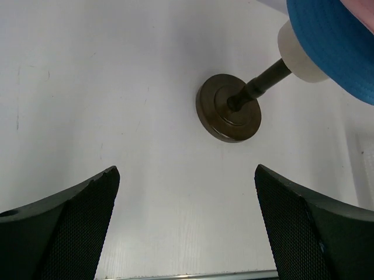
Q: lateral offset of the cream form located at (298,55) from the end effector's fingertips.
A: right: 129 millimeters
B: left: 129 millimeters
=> A
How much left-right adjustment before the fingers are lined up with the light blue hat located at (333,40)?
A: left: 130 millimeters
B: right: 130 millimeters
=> B
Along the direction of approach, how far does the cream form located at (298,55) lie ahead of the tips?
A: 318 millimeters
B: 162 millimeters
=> B
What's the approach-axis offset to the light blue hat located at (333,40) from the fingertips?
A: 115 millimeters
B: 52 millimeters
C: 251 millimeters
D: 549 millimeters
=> A
